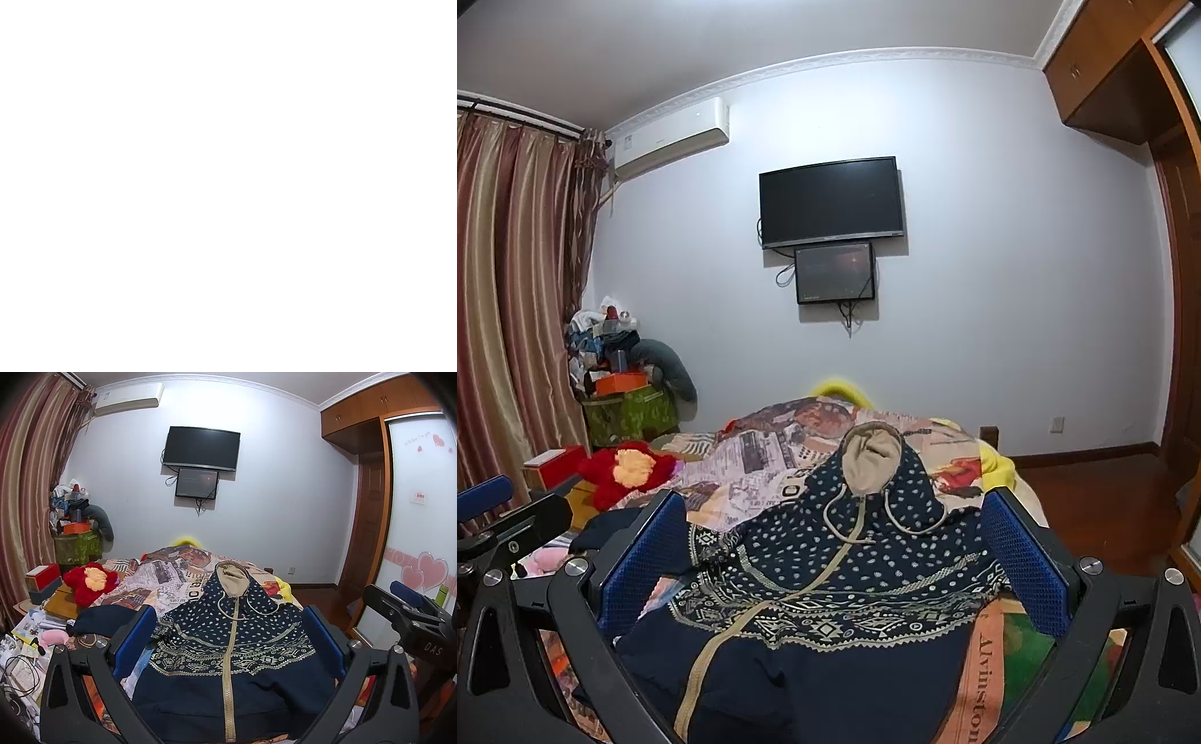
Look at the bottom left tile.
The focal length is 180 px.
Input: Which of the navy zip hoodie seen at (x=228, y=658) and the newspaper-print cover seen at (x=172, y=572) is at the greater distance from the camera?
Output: newspaper-print cover
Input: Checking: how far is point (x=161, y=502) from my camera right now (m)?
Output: 1.639
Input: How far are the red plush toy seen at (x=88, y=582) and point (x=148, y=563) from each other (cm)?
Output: 37.2
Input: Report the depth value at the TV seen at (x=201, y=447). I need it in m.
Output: 1.485
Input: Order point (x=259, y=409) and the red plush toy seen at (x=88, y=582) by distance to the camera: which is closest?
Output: red plush toy seen at (x=88, y=582)
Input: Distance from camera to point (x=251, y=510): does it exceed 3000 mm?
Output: Nope.
